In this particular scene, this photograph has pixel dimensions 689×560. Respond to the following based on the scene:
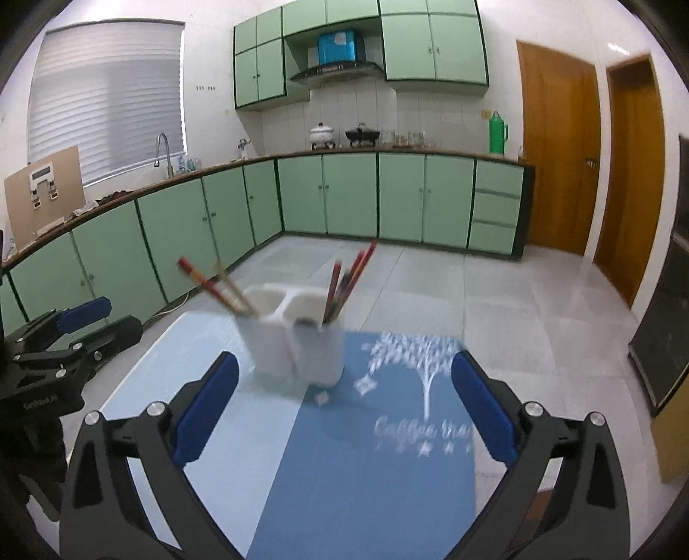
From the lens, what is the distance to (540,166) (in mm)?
1740

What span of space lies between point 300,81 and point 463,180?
166.4 cm

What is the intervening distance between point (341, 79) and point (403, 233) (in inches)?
61.79

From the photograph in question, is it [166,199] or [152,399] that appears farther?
[166,199]

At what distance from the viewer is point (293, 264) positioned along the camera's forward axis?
6.321 feet

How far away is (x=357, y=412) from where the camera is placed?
323 millimetres

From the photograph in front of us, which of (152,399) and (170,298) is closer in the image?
(152,399)

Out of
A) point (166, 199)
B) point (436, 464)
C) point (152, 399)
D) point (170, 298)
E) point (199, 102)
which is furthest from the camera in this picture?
point (199, 102)

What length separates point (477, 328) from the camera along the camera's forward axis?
47.07 inches

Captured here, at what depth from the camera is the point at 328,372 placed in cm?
34.9

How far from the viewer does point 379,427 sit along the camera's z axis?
29.9 cm

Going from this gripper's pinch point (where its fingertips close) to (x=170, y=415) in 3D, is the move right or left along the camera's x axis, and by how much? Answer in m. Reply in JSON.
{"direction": "left", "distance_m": 0.059}

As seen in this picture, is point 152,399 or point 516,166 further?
point 516,166

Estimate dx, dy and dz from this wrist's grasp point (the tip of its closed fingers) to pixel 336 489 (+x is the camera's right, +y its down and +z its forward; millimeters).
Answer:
(-11, 194, 97)

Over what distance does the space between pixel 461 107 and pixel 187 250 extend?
2.467m

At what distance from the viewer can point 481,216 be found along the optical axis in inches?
68.54

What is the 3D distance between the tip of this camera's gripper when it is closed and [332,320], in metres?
0.170

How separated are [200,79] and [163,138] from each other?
2.527 ft

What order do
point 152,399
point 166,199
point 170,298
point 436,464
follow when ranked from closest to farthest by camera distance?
point 436,464 < point 152,399 < point 166,199 < point 170,298

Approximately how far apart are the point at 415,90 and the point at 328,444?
2.499 m

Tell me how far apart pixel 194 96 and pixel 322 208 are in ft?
5.424

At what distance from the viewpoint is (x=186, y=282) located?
4.944 ft

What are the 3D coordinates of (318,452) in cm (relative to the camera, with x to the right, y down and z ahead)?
(-3.3, 20.7, 27.1)

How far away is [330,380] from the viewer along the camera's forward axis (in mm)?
359

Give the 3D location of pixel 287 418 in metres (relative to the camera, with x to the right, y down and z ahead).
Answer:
(-0.079, 0.184, 0.315)

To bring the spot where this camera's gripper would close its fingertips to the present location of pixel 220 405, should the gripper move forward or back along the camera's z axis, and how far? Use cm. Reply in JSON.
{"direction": "back", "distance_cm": 3.9}

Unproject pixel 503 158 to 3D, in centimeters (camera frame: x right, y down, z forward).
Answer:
(111.6, -86.7, 147.2)
